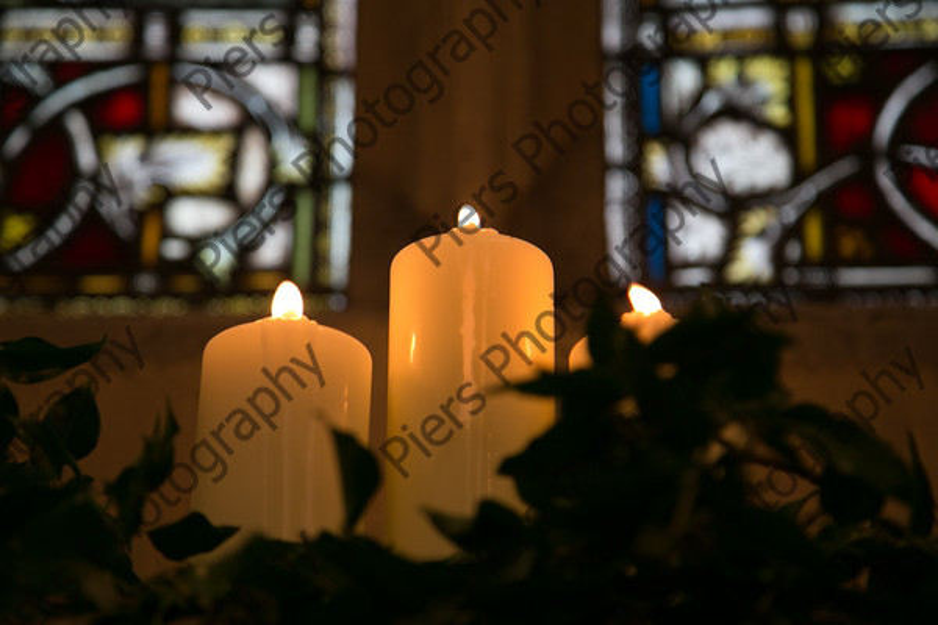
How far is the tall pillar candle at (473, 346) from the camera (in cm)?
147.2
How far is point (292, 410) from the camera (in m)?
1.47
